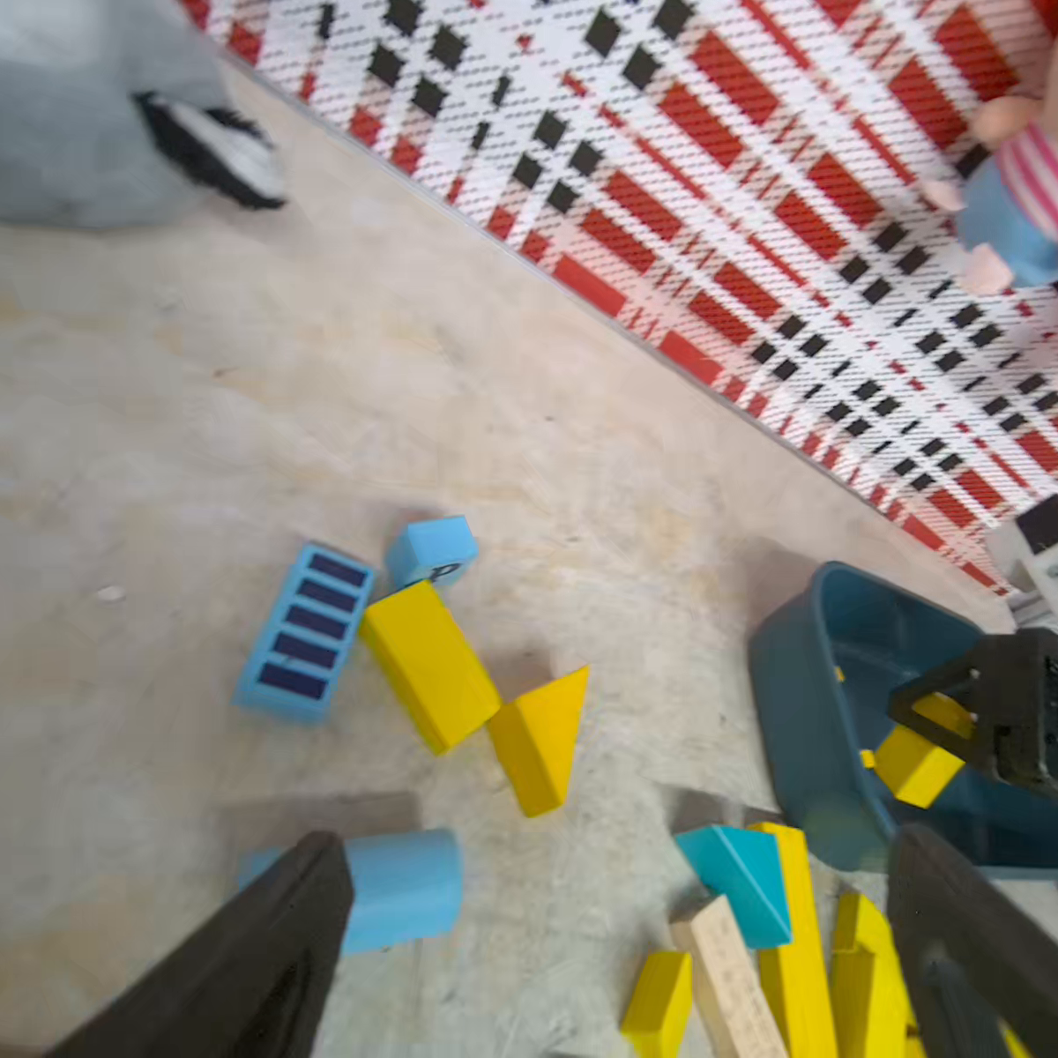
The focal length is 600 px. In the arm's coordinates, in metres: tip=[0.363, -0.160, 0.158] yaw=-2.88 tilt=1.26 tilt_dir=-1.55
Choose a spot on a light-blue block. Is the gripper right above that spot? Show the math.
Light-blue block: at (400, 888)
Spot straight below the gripper: (359, 953)
Gap right in the picture ≈ 0.006 m
Gap up in the picture ≈ 0.015 m
Picture right, in the arm's axes = (cos(yaw), sin(yaw)) = (cos(-2.88), sin(-2.88)) = (-0.966, -0.259)
Picture up, in the arm's axes = (-sin(yaw), cos(yaw)) = (0.259, -0.966)
Move = gap right × picture right + gap up × picture up = 0.006 × (-0.966, -0.259) + 0.015 × (0.259, -0.966) = (-0.002, -0.016) m
New position = tip + move = (0.363, -0.160) + (-0.002, -0.016) = (0.361, -0.176) m
Distance to move = √((-0.002)² + (-0.016)²) = 0.016 m
Lined up (within 0.02 m)? 0.016 < 0.02, so yes
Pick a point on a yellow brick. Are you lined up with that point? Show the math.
Yellow brick: at (427, 676)
Spot straight below the gripper: (359, 953)
Gap right in the picture ≈ 0.004 m
Gap up in the picture ≈ 0.085 m
Picture right, in the arm's axes = (cos(yaw), sin(yaw)) = (cos(-2.88), sin(-2.88)) = (-0.966, -0.259)
Picture up, in the arm's axes = (-sin(yaw), cos(yaw)) = (0.259, -0.966)
Move = gap right × picture right + gap up × picture up = 0.004 × (-0.966, -0.259) + 0.085 × (0.259, -0.966) = (0.018, -0.083) m
New position = tip + move = (0.363, -0.160) + (0.018, -0.083) = (0.381, -0.243) m
Distance to move = √(0.018² + (-0.083)²) = 0.085 m
Lined up (within 0.02 m)? 0.085 ≥ 0.02, so no
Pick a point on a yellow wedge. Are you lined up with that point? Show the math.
Yellow wedge: at (541, 742)
Spot straight below the gripper: (359, 953)
Gap right in the picture ≈ 0.050 m
Gap up in the picture ≈ 0.067 m
Picture right, in the arm's axes = (cos(yaw), sin(yaw)) = (cos(-2.88), sin(-2.88)) = (-0.966, -0.259)
Picture up, in the arm's axes = (-sin(yaw), cos(yaw)) = (0.259, -0.966)
Move = gap right × picture right + gap up × picture up = 0.050 × (-0.966, -0.259) + 0.067 × (0.259, -0.966) = (-0.031, -0.078) m
New position = tip + move = (0.363, -0.160) + (-0.031, -0.078) = (0.332, -0.238) m
Distance to move = √((-0.031)² + (-0.078)²) = 0.084 m
Lined up (within 0.02 m)? 0.084 ≥ 0.02, so no
